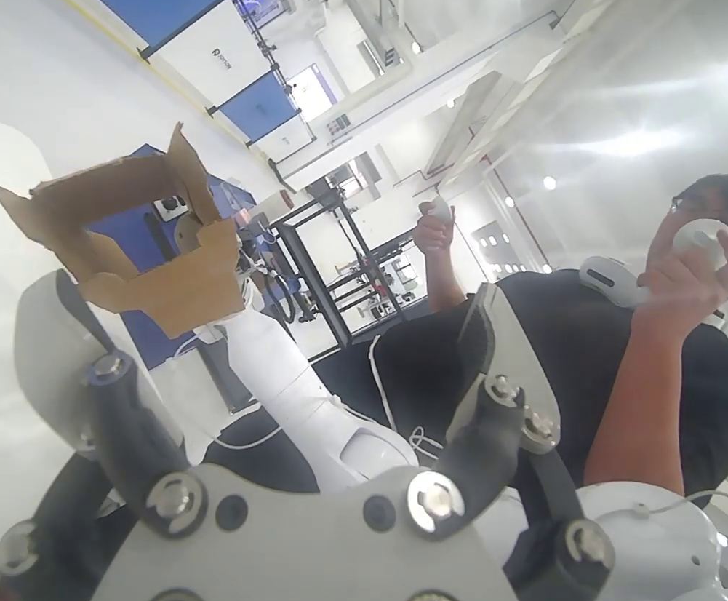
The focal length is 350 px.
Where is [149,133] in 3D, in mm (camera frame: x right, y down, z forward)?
(-1730, -1354, 2496)

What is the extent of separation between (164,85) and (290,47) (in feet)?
11.17

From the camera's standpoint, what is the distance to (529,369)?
0.11 meters

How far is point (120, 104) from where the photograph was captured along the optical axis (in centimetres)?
223.5

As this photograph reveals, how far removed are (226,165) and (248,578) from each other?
15.170 feet

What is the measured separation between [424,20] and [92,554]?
739.5cm

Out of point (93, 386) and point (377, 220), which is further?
point (377, 220)

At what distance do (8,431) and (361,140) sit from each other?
653.4cm

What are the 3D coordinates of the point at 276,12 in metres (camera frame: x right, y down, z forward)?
(-1.385, -4.696, 5.094)

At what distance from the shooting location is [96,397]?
63mm

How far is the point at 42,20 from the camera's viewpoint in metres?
1.69

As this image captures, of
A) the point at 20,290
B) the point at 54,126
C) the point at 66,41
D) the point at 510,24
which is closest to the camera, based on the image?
the point at 20,290

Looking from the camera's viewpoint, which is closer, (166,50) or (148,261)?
(148,261)

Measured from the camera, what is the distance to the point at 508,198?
23.458 feet

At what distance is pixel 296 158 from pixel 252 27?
2929mm

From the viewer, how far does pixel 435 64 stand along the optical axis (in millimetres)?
5448

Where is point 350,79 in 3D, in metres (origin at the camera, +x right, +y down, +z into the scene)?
(-0.208, -4.067, 6.132)

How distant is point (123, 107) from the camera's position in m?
2.26

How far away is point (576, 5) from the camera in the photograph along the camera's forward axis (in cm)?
463.3

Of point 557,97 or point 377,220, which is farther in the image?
point 377,220

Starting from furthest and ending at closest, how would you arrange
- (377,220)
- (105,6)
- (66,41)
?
(377,220) > (105,6) > (66,41)

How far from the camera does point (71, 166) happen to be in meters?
1.53

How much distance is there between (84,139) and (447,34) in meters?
6.08
